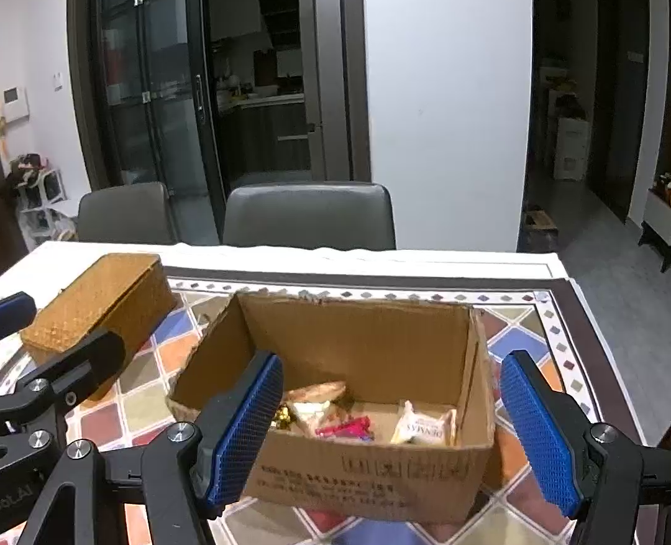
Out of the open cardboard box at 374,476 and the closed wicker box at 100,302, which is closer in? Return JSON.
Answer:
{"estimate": "open cardboard box"}
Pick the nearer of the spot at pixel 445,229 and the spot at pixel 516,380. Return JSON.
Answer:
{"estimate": "spot at pixel 516,380"}
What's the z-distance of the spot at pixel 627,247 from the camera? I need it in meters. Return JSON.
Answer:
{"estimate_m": 1.91}
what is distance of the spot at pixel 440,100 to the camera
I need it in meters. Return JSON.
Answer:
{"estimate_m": 1.21}
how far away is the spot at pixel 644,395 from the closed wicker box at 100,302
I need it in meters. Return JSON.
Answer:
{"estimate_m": 1.65}
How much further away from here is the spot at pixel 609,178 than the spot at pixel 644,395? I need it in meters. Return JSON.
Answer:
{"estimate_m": 1.37}
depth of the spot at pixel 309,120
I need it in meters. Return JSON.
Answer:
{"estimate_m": 1.61}
